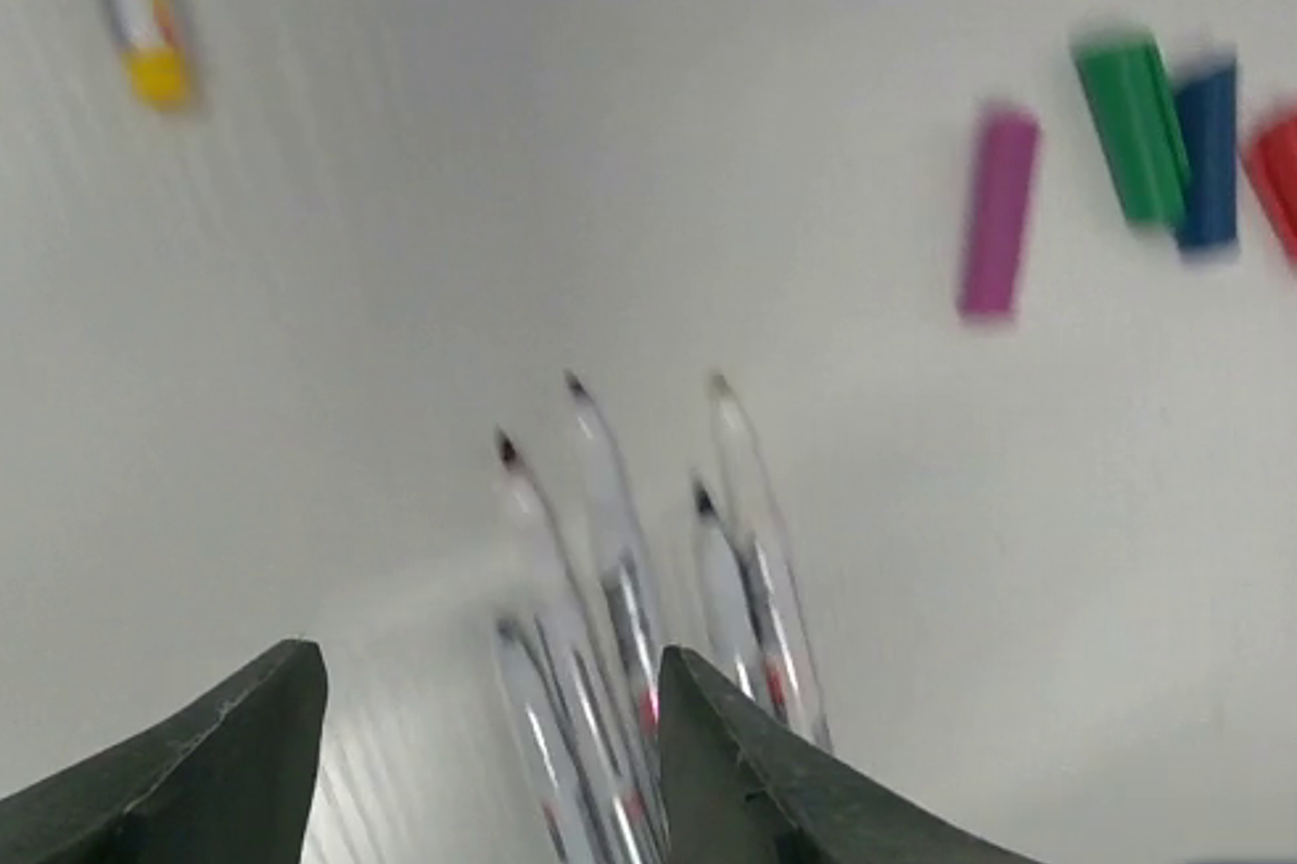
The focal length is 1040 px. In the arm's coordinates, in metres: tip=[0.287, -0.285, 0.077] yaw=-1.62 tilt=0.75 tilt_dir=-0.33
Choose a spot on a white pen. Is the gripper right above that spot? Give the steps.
White pen: pixel (561, 614)
Where the gripper would land: (463, 584)
Offset right in the picture: about 0.020 m
Offset up in the picture: about -0.006 m
Picture right, in the arm's axes = (cos(yaw), sin(yaw)) = (cos(-1.62), sin(-1.62)) = (-0.049, -0.999)
Picture up, in the arm's axes = (-sin(yaw), cos(yaw)) = (0.999, -0.049)
Move = offset right * picture right + offset up * picture up = 0.020 * (-0.049, -0.999) + (-0.006) * (0.999, -0.049) = (-0.007, -0.020) m
New position = tip + move = (0.287, -0.285) + (-0.007, -0.020) = (0.280, -0.305) m
Distance to move = sqrt((-0.007)^2 + (-0.020)^2) = 0.021 m
Lined up (within 0.02 m)? 0.021 >= 0.02, so no
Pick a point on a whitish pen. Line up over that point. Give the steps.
Whitish pen: pixel (748, 495)
Where the gripper would land: (463, 584)
Offset right in the picture: about 0.061 m
Offset up in the picture: about 0.017 m
Picture right, in the arm's axes = (cos(yaw), sin(yaw)) = (cos(-1.62), sin(-1.62)) = (-0.049, -0.999)
Picture up, in the arm's axes = (-sin(yaw), cos(yaw)) = (0.999, -0.049)
Move = offset right * picture right + offset up * picture up = 0.061 * (-0.049, -0.999) + 0.017 * (0.999, -0.049) = (0.014, -0.062) m
New position = tip + move = (0.287, -0.285) + (0.014, -0.062) = (0.301, -0.347) m
Distance to move = sqrt(0.014^2 + (-0.062)^2) = 0.064 m
Lined up to begin with (within 0.02 m)? 0.064 >= 0.02, so no
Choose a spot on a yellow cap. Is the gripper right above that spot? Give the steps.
Yellow cap: pixel (159, 83)
Where the gripper would land: (463, 584)
Offset right in the picture: about -0.054 m
Offset up in the picture: about 0.093 m
Picture right, in the arm's axes = (cos(yaw), sin(yaw)) = (cos(-1.62), sin(-1.62)) = (-0.049, -0.999)
Picture up, in the arm's axes = (-sin(yaw), cos(yaw)) = (0.999, -0.049)
Move = offset right * picture right + offset up * picture up = -0.054 * (-0.049, -0.999) + 0.093 * (0.999, -0.049) = (0.096, 0.049) m
New position = tip + move = (0.287, -0.285) + (0.096, 0.049) = (0.383, -0.236) m
Distance to move = sqrt(0.096^2 + 0.049^2) = 0.108 m
Lined up (within 0.02 m)? 0.108 >= 0.02, so no
